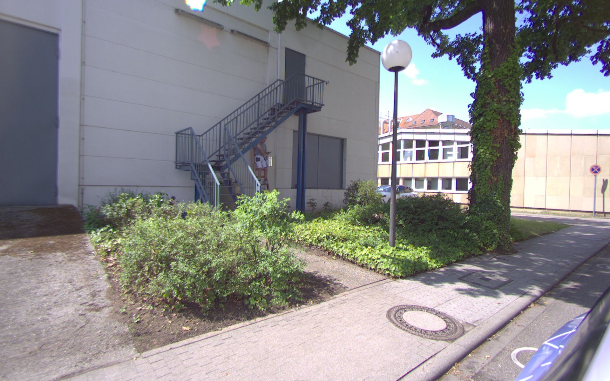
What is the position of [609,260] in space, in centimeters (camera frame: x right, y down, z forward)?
(647, 148, 661)

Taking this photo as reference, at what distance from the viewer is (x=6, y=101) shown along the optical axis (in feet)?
23.9

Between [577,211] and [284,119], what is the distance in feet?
67.1

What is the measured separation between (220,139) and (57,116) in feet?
13.8

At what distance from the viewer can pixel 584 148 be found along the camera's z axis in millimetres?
19545

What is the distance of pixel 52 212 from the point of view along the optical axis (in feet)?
21.8

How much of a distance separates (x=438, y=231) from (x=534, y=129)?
20041 mm

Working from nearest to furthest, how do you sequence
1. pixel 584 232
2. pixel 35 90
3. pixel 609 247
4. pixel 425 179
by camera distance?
pixel 35 90, pixel 609 247, pixel 584 232, pixel 425 179

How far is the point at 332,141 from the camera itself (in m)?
14.1

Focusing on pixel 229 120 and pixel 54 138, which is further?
pixel 229 120

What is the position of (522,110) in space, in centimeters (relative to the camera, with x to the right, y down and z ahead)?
(501, -166, 714)

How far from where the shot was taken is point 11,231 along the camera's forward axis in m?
5.25

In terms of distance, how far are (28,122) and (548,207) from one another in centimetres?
2676

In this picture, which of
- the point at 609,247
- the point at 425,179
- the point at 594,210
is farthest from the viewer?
the point at 425,179

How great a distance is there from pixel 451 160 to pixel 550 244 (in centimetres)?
1908

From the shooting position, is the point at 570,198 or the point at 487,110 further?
the point at 570,198

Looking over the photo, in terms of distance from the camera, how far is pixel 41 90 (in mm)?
7705

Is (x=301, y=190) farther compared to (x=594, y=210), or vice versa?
(x=594, y=210)

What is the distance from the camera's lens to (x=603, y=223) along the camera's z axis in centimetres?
1459

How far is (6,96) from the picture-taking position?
729 cm

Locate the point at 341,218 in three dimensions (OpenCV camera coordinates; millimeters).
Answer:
(1081, 819, 8341)

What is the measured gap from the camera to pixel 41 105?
7.71m

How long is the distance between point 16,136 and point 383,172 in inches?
1090
